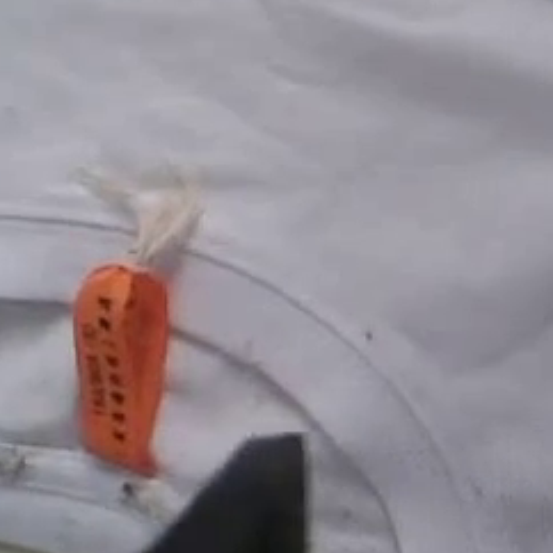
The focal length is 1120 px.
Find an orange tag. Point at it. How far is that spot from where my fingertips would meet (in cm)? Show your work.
Where the fingertips would meet: pixel (445, 516), depth ≈ 12.0 cm
Orange tag: pixel (122, 307), depth ≈ 23.5 cm
Forward = object depth - fingertip depth = 23.5 - 12.0 = 11.5 cm
Right of the fingertips ≈ -6.6 cm
Down from the fingertips ≈ -1.3 cm
Distance = √(forward² + right² + down²) = √(11.5² + (-6.6)² + (-1.3)²) = 13.3 cm
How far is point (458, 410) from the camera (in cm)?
24.6
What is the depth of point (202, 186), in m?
0.25
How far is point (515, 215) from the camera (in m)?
0.24
